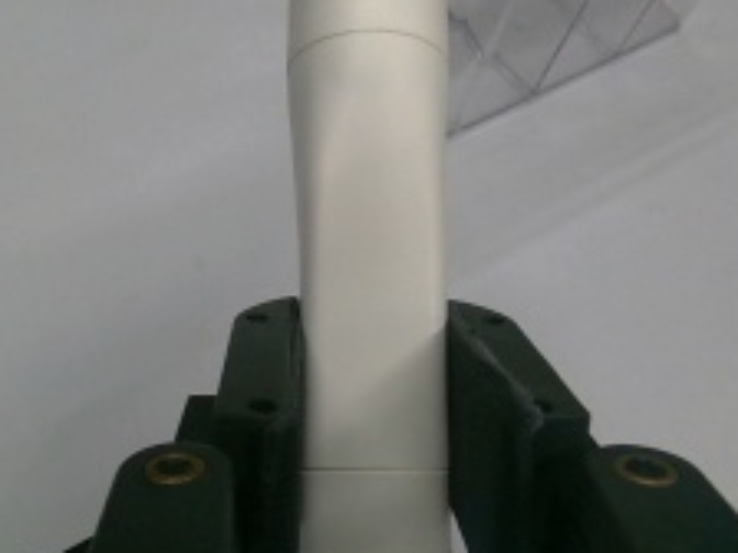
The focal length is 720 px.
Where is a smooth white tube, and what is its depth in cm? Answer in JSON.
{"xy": [370, 291], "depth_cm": 8.3}
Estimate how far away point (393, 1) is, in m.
0.085
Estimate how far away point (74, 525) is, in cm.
15.3
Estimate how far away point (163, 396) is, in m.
0.169
